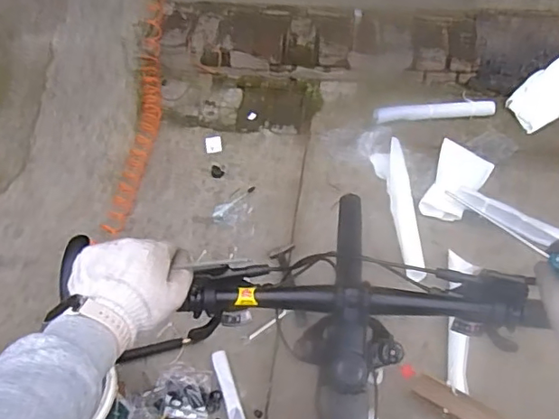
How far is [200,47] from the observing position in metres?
2.219

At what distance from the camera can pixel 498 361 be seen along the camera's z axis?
4.931 feet

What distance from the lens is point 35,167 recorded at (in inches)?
78.96

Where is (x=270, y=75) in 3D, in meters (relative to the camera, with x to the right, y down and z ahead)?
(-0.035, -0.531, 2.209)

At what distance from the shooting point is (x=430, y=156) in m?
1.978

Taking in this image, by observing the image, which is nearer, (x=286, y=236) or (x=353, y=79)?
(x=286, y=236)

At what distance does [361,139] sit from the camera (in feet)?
6.423

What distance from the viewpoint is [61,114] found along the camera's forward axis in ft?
6.852

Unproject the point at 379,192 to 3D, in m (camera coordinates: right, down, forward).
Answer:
(0.346, -0.058, 1.902)

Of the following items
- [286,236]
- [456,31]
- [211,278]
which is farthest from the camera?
[456,31]

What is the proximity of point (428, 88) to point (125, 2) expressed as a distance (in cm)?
124.6

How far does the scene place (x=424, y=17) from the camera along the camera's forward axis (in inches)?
84.91

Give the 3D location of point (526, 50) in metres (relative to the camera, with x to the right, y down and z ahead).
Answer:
(0.946, -0.611, 2.099)

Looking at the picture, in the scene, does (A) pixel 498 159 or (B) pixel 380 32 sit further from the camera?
(B) pixel 380 32

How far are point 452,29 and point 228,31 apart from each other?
2.917ft

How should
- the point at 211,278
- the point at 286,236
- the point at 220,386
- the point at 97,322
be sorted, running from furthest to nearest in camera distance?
the point at 286,236 > the point at 220,386 > the point at 211,278 > the point at 97,322

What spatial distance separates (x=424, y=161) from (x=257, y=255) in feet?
2.253

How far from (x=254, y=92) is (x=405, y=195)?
75.4 cm

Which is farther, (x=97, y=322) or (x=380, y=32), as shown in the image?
(x=380, y=32)

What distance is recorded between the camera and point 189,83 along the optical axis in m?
2.205

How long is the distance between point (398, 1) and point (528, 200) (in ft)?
3.062

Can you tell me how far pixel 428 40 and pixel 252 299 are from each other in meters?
1.813

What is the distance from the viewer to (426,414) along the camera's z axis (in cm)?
146.4
